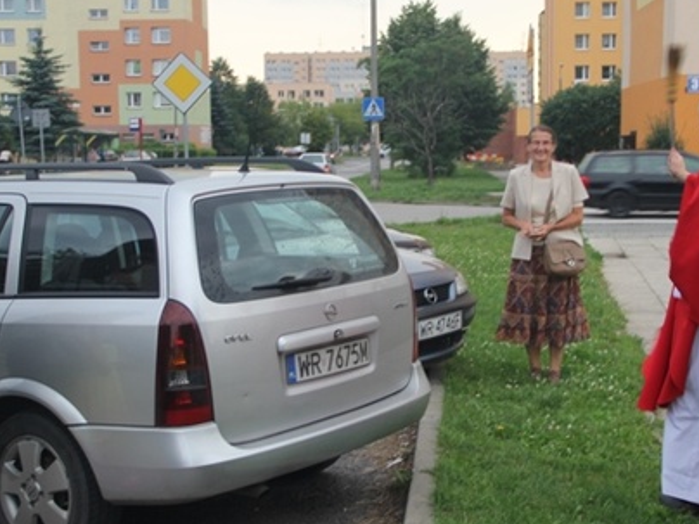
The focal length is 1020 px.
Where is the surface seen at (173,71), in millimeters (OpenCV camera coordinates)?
(-2041, -2215, 11973)

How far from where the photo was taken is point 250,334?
13.7 ft

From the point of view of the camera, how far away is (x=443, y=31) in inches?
2545

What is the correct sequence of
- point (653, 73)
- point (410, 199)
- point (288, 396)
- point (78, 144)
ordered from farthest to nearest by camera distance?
1. point (78, 144)
2. point (653, 73)
3. point (410, 199)
4. point (288, 396)

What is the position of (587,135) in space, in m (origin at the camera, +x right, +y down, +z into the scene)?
(12.98, -6.89, 55.12)

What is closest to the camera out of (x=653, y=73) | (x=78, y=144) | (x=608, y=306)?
(x=608, y=306)

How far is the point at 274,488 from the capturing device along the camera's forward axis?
18.1 feet

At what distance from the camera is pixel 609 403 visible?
6595 millimetres

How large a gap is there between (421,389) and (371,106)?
27.0 m

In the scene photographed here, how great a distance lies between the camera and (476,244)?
52.8 feet

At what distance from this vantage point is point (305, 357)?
4.39 metres

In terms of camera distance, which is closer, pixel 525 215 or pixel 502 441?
pixel 502 441

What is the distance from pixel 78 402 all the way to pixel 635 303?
8.11 metres

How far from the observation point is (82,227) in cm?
456

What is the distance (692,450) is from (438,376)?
3342 mm

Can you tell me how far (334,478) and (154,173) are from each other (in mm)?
2156

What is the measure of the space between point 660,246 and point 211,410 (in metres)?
13.9

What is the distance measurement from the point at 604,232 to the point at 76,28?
6791cm

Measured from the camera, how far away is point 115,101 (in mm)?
80697

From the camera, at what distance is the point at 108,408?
4.13 metres

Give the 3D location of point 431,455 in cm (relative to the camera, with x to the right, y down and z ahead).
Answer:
(45, 106, 555)

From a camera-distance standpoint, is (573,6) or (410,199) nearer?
(410,199)

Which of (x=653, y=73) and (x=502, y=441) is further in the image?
(x=653, y=73)
